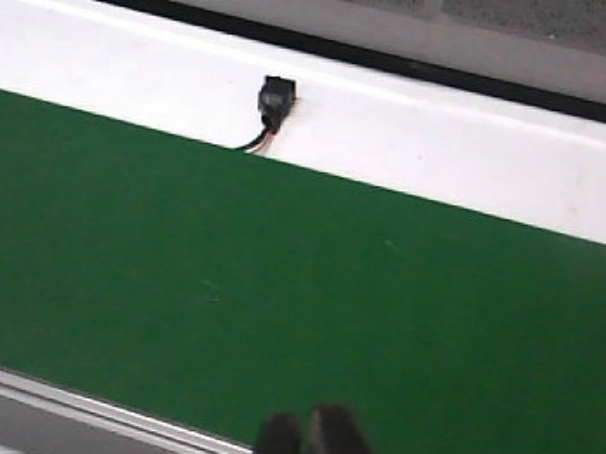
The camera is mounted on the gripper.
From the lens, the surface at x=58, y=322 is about 34.9 cm away.
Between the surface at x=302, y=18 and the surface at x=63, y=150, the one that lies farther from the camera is the surface at x=302, y=18.
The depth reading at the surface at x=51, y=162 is 41.1 cm.
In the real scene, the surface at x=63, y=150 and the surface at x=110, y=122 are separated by 2.8 cm, point to point.
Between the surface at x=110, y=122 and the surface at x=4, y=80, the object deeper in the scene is the surface at x=4, y=80.
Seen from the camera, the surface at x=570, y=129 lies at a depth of 53.8 cm.
